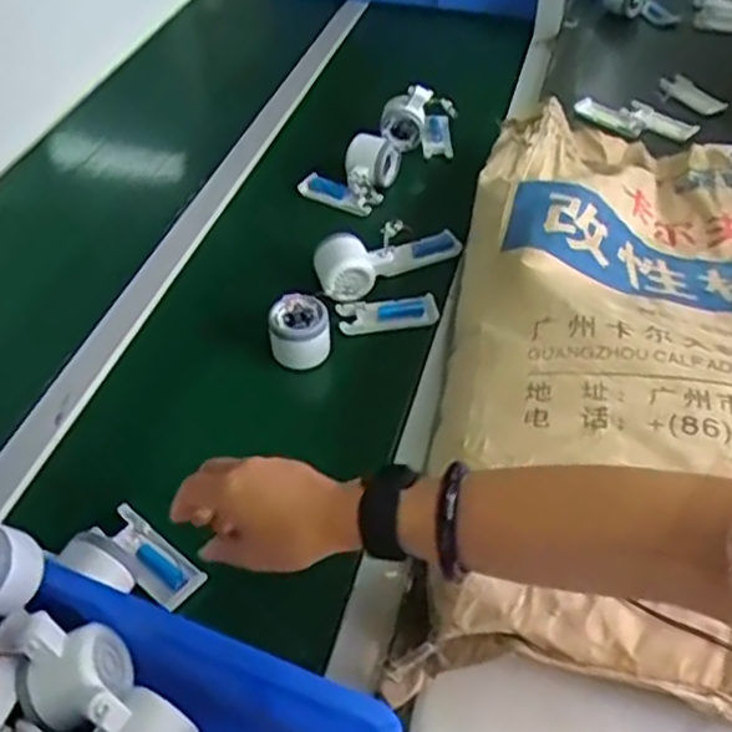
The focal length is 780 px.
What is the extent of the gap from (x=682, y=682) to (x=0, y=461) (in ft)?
1.96

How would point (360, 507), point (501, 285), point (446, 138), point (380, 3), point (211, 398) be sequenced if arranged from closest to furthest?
point (360, 507) < point (501, 285) < point (211, 398) < point (446, 138) < point (380, 3)

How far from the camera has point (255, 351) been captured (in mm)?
773

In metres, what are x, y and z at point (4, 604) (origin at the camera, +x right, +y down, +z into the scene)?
(-0.244, 0.161, 0.523)

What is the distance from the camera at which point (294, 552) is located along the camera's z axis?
0.48m

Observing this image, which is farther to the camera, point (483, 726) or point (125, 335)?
point (125, 335)

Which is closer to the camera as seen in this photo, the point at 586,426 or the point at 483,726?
the point at 483,726

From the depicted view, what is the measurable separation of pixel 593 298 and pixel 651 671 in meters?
0.30

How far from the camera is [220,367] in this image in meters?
0.77

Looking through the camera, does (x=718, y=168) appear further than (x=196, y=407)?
Yes

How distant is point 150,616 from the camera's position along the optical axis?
52.1cm

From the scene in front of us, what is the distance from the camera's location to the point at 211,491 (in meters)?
0.51

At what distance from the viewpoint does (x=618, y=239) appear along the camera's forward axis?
804 mm

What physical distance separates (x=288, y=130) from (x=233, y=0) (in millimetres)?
497

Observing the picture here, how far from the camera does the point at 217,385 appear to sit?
0.77m

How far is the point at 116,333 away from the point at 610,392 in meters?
0.48

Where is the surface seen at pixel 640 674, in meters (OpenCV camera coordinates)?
(0.182, 0.204, 0.514)

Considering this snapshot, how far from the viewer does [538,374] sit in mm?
613

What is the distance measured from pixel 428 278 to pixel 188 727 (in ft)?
1.82

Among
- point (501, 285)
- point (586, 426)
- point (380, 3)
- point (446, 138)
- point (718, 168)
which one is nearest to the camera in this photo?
point (586, 426)

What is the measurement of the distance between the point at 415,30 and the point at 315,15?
9.30 inches

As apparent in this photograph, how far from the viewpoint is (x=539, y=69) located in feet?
3.76

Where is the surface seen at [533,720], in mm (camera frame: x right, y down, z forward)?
(111, 235, 514)
